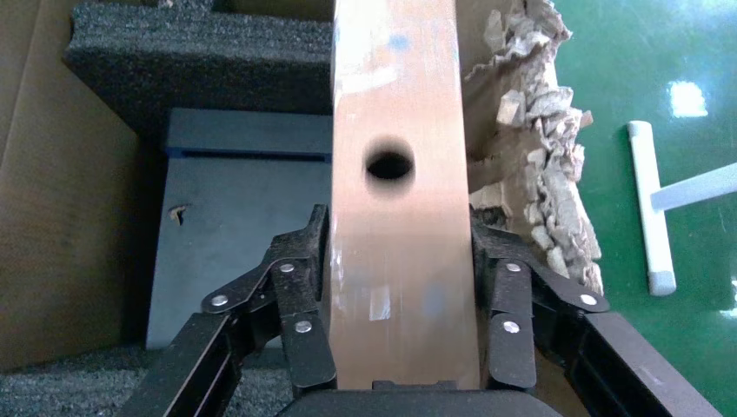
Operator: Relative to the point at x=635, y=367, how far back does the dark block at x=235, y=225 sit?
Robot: ~13.1 in.
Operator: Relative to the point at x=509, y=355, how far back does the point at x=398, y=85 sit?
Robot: ~2.5 in.
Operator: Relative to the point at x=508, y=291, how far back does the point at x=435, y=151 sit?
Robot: ~1.5 in.
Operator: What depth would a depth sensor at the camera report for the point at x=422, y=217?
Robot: ~5.2 in.
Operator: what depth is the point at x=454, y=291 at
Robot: ~5.0 in.
